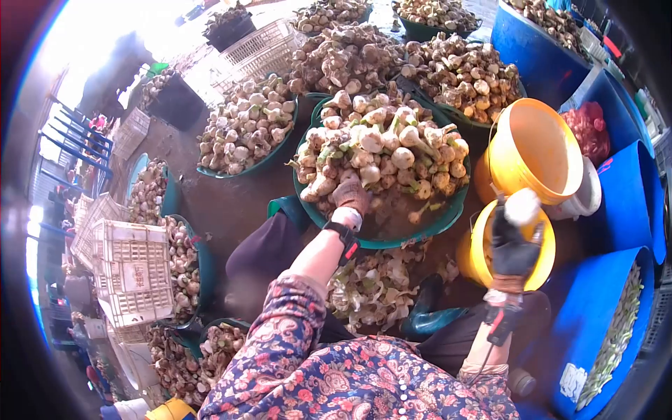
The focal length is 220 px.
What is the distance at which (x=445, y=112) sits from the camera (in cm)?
61.8

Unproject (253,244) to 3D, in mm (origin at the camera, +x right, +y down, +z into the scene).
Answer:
(-220, 64, 449)

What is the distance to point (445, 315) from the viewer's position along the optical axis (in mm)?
516

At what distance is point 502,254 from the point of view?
287mm

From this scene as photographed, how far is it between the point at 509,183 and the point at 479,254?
0.693 feet

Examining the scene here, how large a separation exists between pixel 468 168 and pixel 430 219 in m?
0.201

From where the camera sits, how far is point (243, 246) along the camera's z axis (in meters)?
0.437

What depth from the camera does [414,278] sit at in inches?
28.36

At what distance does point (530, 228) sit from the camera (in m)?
0.270

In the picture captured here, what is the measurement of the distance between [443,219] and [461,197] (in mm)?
88

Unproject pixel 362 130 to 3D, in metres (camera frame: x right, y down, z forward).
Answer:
(0.028, -0.223, 0.536)

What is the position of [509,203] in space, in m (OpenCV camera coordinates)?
(0.263, -0.021, 0.288)

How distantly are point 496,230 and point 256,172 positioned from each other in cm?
98.3

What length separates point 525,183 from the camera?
39.6cm

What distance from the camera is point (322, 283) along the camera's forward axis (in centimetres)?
35.0

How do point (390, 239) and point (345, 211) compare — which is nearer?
point (345, 211)

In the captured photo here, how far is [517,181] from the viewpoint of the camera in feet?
1.361

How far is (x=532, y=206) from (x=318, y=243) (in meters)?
0.381

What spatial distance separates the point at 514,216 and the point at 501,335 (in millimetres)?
193
